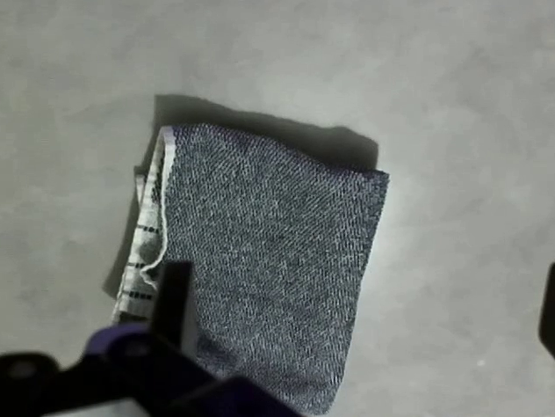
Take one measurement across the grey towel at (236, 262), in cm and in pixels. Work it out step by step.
True size: about 19.8 cm
Opposite edges: (135, 239), (357, 291)
Size in the image = sqrt((357 - 135)^2 + (291 - 239)^2) = 228 px
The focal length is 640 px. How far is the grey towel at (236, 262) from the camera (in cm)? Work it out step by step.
Depth = focal length * true size / size in the image = 640 * 19.8 / 228 = 55.6 cm
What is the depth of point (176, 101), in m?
0.531
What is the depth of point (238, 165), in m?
0.518
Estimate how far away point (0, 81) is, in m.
0.521
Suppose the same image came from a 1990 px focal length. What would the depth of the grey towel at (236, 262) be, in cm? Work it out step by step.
Depth = focal length * true size / size in the image = 1990 * 19.8 / 228 = 172.8 cm
